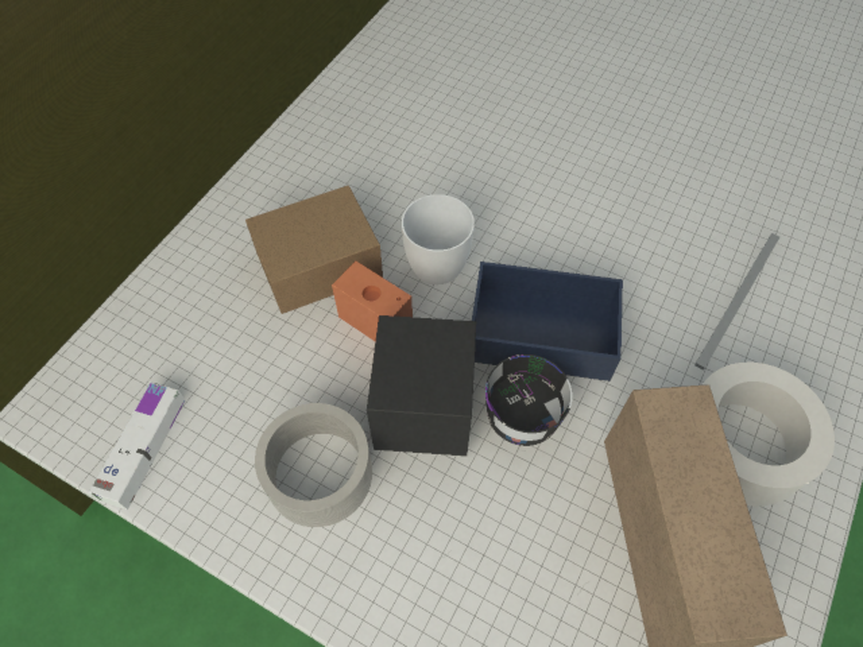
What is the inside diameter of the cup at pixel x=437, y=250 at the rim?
0.066 metres.

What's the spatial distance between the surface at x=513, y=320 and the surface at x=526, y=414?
0.103 metres.

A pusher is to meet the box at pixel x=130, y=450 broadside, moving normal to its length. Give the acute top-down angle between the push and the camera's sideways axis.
17 degrees.

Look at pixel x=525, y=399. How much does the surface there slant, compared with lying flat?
0 degrees.

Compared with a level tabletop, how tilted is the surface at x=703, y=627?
0 degrees.

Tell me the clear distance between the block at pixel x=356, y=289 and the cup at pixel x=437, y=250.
0.041 metres.

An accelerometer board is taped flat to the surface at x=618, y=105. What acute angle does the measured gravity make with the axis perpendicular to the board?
0 degrees.

